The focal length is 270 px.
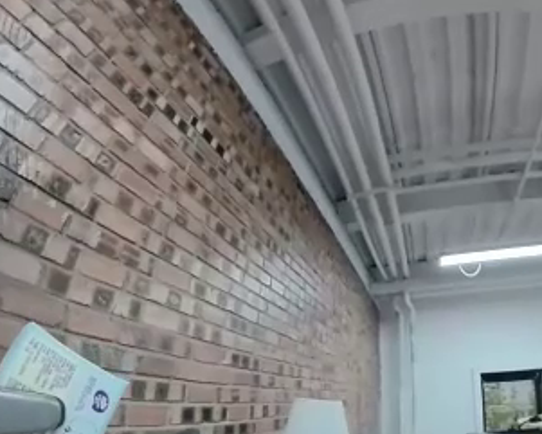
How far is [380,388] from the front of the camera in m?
3.002

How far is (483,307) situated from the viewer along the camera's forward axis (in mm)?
2921

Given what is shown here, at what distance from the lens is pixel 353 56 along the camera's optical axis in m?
1.261

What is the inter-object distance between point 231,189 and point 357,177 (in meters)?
1.162

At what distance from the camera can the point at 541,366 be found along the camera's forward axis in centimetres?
207.4

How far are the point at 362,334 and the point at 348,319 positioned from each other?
601mm

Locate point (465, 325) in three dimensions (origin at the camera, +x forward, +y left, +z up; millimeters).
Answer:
(2922, -2688, -1360)

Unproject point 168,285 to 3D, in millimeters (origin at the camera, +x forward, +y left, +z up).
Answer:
(717, 282, -172)

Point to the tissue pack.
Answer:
(42, 380)

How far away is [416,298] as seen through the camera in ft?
10.584

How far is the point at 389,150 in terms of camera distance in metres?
2.171

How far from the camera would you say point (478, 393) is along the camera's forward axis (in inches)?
91.25

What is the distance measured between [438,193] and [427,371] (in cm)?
243.8

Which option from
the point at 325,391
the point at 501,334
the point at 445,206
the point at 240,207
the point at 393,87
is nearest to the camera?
the point at 240,207

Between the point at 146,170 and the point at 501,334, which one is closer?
the point at 146,170

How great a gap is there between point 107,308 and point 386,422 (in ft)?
12.492

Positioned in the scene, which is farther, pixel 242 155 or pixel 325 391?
pixel 325 391

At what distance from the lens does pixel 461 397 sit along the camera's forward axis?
2.402m
